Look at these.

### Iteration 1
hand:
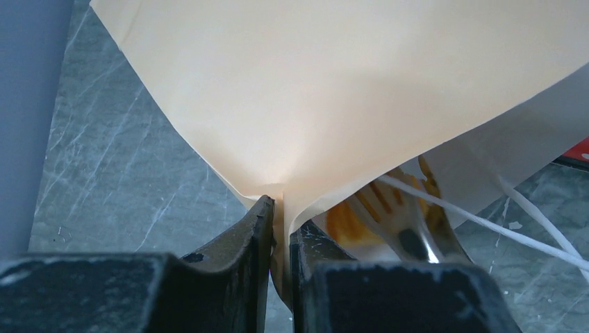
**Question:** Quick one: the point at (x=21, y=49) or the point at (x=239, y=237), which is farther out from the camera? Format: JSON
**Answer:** {"result": "point at (x=21, y=49)"}

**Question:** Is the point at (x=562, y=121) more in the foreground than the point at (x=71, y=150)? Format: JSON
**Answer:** {"result": true}


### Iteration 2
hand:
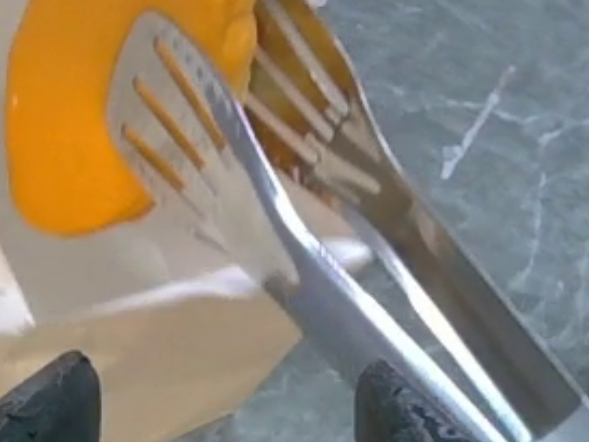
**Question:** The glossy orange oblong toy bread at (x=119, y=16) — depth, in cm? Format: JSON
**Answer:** {"result_cm": 24.2}

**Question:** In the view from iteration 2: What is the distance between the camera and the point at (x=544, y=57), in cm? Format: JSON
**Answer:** {"result_cm": 62.9}

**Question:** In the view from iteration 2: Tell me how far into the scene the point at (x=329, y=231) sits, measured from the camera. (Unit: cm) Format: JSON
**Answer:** {"result_cm": 22.8}

